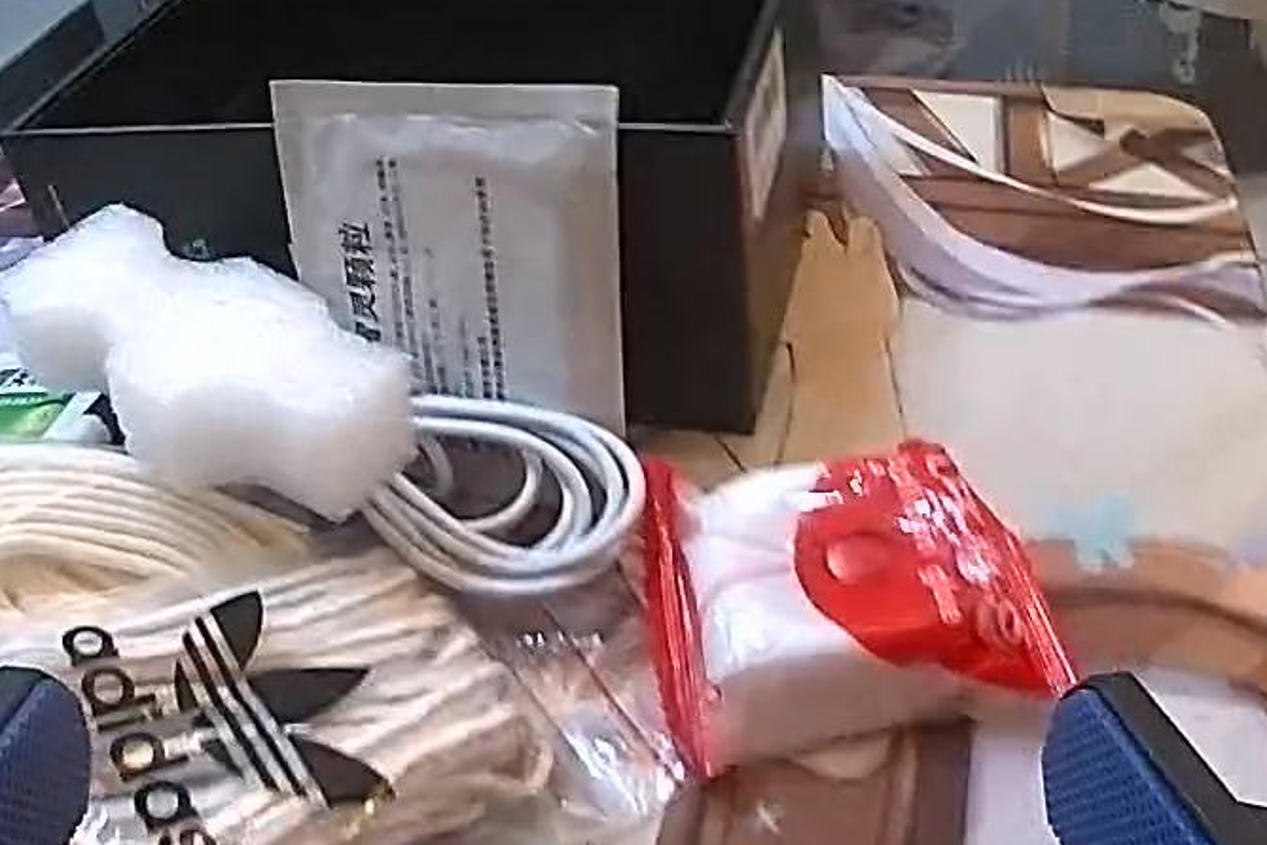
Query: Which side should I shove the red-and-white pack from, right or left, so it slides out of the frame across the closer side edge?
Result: Left
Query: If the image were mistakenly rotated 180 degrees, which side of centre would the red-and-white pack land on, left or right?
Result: Left
